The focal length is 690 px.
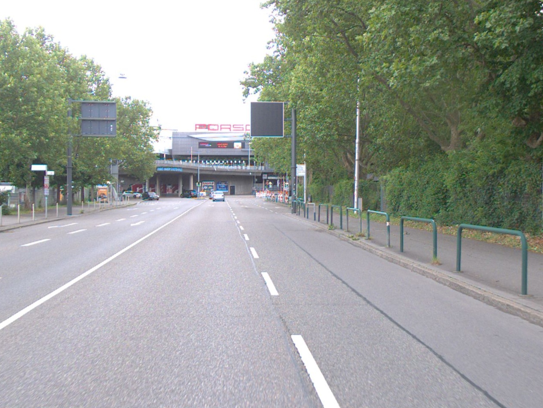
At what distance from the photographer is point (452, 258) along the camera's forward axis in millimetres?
15563

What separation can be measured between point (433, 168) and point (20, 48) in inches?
1095

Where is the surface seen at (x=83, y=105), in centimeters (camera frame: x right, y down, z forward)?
(-1326, -663, 4860)

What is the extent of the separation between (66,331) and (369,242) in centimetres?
1380

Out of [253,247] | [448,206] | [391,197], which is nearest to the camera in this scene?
[253,247]

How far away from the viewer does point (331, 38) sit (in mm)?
31850

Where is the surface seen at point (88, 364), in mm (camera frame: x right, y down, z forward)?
(-1633, 1362, 6201)

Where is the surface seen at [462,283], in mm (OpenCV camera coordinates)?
(3221, 1268, 11680)

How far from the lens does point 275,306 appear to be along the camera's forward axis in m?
9.59

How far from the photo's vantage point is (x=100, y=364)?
625cm

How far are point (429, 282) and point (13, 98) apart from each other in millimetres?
34362

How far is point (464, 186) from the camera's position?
83.9ft

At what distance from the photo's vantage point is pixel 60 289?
36.8ft

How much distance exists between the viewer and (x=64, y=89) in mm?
43923

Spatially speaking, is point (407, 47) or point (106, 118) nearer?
point (407, 47)

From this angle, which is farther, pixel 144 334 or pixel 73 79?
pixel 73 79

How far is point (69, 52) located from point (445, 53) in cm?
3796

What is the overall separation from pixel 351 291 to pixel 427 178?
19962mm

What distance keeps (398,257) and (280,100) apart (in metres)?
38.5

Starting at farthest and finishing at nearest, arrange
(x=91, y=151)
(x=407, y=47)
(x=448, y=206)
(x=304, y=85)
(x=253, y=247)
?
(x=91, y=151) > (x=304, y=85) > (x=448, y=206) > (x=407, y=47) > (x=253, y=247)

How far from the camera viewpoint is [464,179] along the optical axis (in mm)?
25664

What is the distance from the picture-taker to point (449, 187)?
86.1 feet
